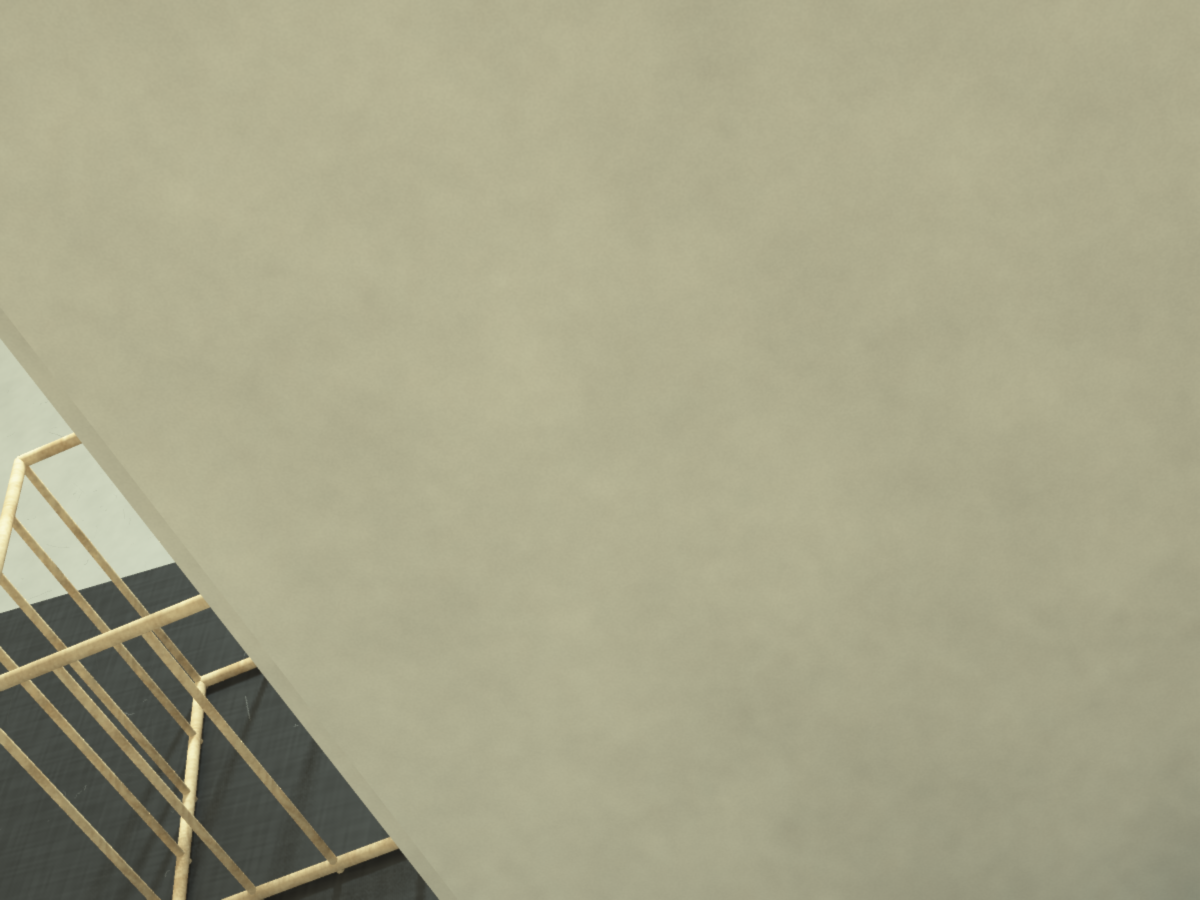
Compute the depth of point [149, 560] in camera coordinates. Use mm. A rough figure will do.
2511mm.

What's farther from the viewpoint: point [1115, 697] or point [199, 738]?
Point [199, 738].

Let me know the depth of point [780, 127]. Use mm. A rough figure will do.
451mm.

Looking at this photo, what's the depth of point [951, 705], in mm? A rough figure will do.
578mm.

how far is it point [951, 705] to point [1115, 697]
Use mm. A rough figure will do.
49mm.

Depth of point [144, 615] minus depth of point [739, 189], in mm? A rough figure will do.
697mm.

